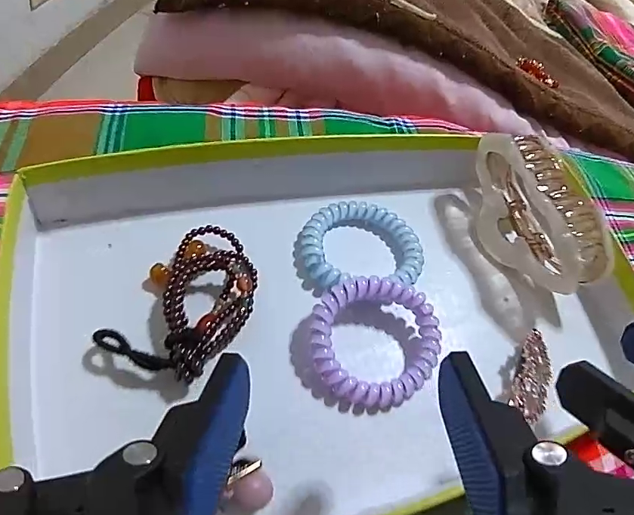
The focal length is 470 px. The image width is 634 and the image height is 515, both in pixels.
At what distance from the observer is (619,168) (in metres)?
0.31

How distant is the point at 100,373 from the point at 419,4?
14.67 inches

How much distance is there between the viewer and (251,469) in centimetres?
13.5

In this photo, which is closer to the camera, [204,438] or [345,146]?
[204,438]

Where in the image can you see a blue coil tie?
(357, 212)

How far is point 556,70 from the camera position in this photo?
460mm

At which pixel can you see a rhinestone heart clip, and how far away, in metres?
[530,374], 0.177 metres

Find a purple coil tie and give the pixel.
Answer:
[326, 362]

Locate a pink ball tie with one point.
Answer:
(247,495)

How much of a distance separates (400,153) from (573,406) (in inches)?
5.60

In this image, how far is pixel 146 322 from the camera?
0.561ft

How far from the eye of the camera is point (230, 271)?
18.1 centimetres

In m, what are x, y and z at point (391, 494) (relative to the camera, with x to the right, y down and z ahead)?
(0.026, 0.086, 0.151)

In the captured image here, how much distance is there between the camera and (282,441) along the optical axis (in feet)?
0.51

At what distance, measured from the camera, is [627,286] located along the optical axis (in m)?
0.20

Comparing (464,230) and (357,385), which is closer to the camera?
(357,385)

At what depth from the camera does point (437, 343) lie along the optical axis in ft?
0.59

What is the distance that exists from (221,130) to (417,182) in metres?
0.11

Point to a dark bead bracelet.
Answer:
(190,284)

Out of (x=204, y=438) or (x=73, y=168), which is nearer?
(x=204, y=438)

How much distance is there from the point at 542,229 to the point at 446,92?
0.20 metres

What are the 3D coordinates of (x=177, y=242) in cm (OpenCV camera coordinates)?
(-6.0, -0.6, 19.4)
